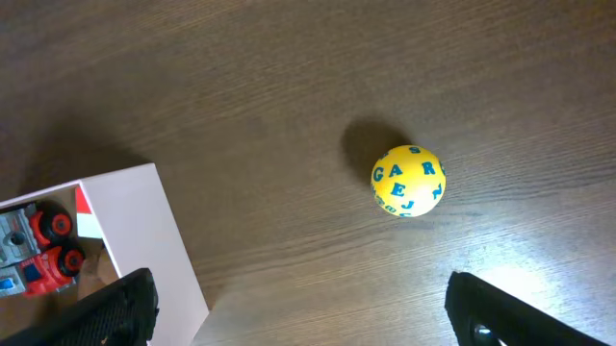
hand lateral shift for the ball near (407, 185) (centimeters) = right 8.5
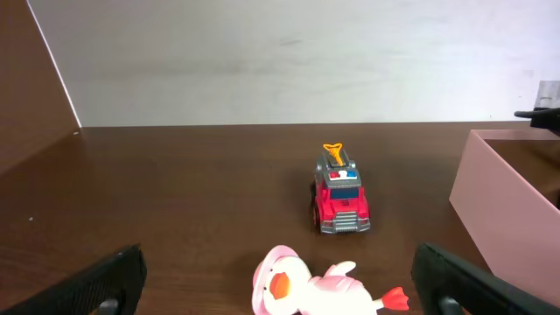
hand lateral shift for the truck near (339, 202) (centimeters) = right 6.7
